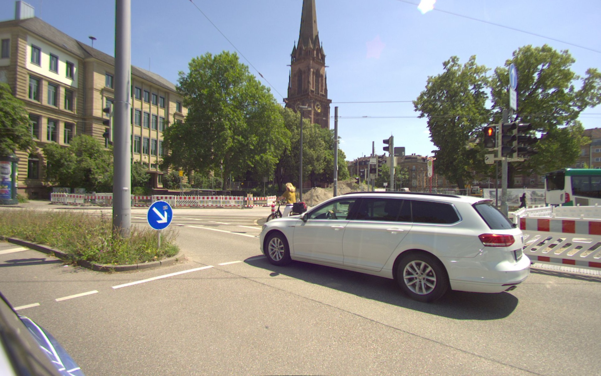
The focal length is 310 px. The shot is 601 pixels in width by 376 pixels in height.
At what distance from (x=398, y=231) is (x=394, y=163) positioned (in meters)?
7.70

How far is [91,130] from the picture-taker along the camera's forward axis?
145ft

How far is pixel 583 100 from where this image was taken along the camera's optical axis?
37.3 metres

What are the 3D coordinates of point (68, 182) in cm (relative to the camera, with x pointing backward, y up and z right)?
(-3826, 51, -2782)

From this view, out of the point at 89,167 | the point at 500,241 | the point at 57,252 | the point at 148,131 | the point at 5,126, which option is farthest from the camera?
the point at 148,131

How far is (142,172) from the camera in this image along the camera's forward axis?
3762 centimetres

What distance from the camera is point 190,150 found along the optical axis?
133 ft

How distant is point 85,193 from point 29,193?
6337mm

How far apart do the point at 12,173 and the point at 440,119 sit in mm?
47961

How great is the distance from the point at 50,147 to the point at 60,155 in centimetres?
129

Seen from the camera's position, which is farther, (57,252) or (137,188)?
(137,188)

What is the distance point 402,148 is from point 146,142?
173ft

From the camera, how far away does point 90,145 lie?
1480 inches

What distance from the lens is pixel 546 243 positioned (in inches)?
137

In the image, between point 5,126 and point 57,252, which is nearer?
point 57,252

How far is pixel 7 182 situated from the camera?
2929cm

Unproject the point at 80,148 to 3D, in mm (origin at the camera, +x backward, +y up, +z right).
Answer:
(-36917, 4417, -25493)

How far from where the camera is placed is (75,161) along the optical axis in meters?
43.3

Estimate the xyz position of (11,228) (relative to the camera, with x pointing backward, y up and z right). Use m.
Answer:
(-9.21, -1.20, -8.39)

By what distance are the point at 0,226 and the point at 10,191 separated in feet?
88.6

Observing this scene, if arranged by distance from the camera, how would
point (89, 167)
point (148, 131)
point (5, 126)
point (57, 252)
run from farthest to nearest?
point (148, 131) → point (89, 167) → point (5, 126) → point (57, 252)

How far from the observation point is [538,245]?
11.4 ft

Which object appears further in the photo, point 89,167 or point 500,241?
point 89,167
